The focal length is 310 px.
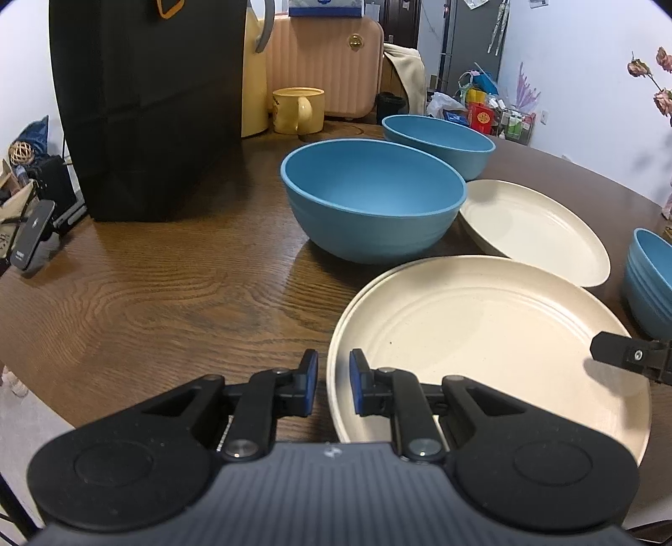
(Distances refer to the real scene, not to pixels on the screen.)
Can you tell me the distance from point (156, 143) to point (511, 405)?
346mm

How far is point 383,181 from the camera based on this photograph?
1.003ft

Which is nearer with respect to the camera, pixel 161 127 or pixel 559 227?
pixel 161 127

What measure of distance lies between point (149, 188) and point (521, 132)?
2.315 m

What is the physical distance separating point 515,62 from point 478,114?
3.408 ft

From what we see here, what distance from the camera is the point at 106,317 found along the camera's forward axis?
0.679ft

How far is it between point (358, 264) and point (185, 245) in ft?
0.546

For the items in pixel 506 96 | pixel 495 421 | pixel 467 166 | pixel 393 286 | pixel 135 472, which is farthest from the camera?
pixel 506 96

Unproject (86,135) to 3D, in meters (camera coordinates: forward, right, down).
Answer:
(0.227, -0.266, -0.154)

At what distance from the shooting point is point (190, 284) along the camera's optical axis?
240mm

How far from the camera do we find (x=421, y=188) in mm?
284

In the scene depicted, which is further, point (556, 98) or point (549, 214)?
point (556, 98)

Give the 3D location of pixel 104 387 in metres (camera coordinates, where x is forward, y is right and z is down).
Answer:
(0.163, -0.159, 0.074)

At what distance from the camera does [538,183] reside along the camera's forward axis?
0.462 metres

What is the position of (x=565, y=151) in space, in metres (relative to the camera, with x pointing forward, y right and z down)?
(1.302, 1.299, -0.725)

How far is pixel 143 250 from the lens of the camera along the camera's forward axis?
0.272 meters

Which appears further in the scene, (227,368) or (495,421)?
(227,368)

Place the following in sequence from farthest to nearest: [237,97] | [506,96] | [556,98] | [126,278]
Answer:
[506,96], [556,98], [237,97], [126,278]

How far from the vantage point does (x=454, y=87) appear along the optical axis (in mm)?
2567

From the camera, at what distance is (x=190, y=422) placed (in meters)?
0.065

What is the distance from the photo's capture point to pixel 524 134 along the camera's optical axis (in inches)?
69.23

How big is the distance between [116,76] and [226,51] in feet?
0.640

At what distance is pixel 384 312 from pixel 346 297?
4.4 cm
